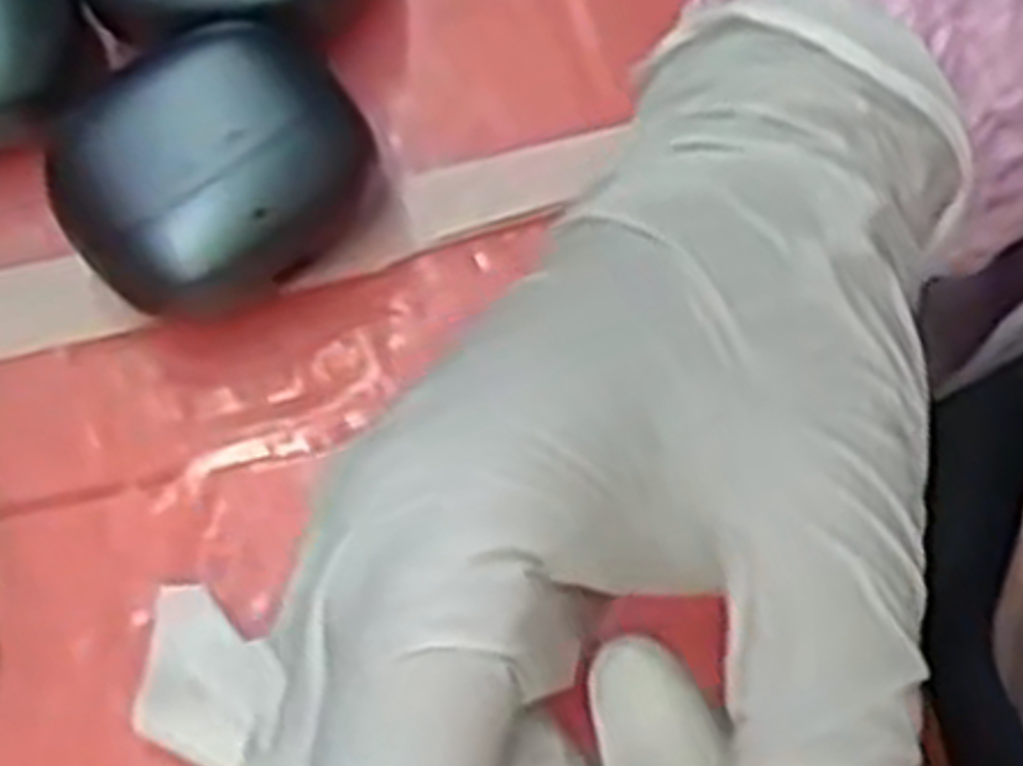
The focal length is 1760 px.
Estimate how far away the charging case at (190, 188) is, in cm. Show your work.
Opposite edges: (76, 251), (344, 86)
True size ≈ 6.0 cm
Apparent size = √((344 - 76)² + (251 - 86)²) = 315 px
Distance from the camera = focal length · true size / apparent size = 1760 · 6.0 / 315 = 33.5 cm
